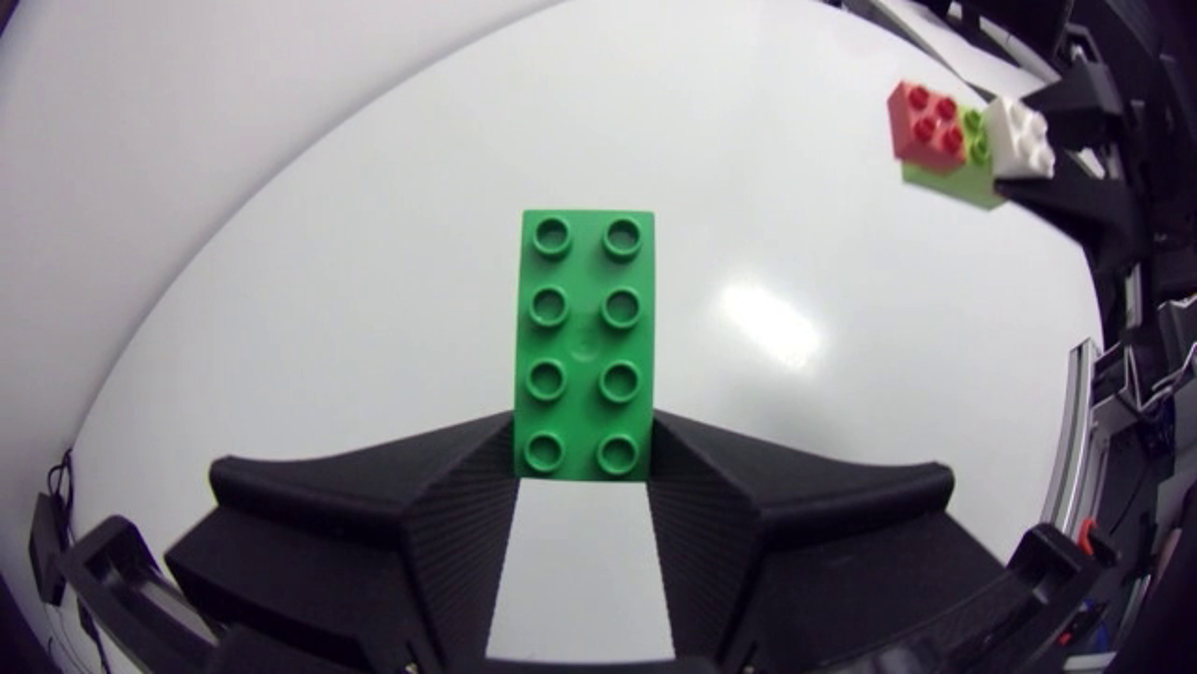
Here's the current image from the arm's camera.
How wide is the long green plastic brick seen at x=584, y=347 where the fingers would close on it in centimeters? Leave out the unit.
3.1
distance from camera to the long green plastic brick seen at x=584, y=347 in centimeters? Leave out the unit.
9.4
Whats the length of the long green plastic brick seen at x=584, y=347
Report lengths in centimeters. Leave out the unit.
6.2
